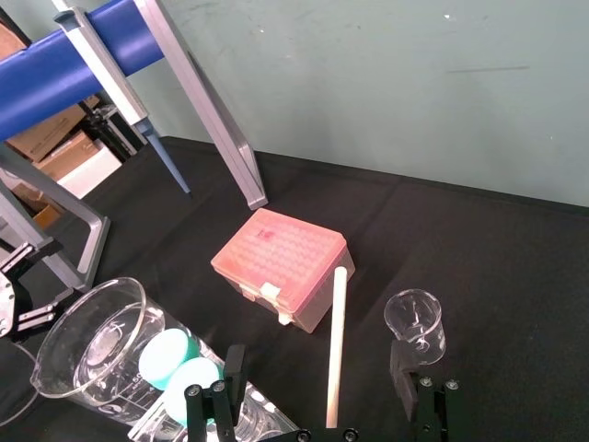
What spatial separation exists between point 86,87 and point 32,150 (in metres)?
1.473

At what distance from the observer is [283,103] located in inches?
36.12

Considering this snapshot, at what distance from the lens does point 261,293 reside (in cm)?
31.5

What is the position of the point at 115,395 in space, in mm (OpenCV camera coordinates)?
(-127, 117, 250)

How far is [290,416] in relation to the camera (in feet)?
0.947

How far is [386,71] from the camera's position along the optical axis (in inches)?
26.07

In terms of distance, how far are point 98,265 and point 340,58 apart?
1.869 feet

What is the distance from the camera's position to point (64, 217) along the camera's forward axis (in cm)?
72.2

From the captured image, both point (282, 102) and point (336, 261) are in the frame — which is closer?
point (336, 261)

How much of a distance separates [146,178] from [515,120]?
660 millimetres

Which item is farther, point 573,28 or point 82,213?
point 82,213

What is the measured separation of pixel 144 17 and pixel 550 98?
55.1 cm

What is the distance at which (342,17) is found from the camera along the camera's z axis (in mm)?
634

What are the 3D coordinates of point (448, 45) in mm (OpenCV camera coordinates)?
(234, -282, 558)

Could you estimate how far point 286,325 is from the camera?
0.349 meters

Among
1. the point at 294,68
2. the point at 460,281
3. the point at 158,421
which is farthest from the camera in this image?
the point at 294,68

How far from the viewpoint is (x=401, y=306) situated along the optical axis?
0.889ft

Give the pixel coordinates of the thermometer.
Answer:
[334,349]
